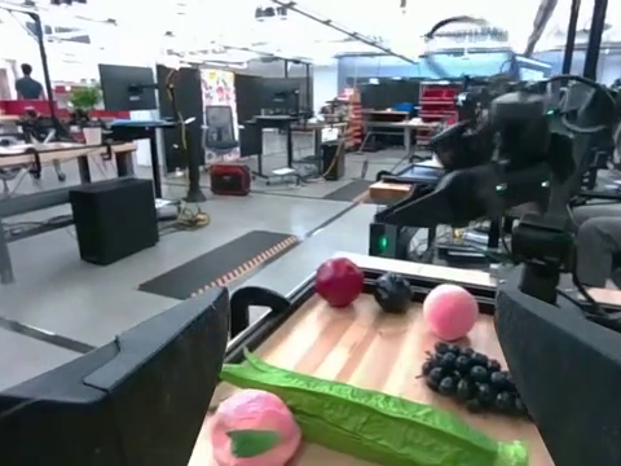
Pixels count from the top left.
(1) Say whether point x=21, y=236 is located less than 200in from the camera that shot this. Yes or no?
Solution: yes
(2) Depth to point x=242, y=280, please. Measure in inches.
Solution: 115.4
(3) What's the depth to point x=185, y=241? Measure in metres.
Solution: 3.783
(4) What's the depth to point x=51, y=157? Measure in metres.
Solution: 3.107
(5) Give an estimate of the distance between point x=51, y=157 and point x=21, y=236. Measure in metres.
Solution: 0.645
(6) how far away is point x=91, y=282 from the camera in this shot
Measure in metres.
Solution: 2.970
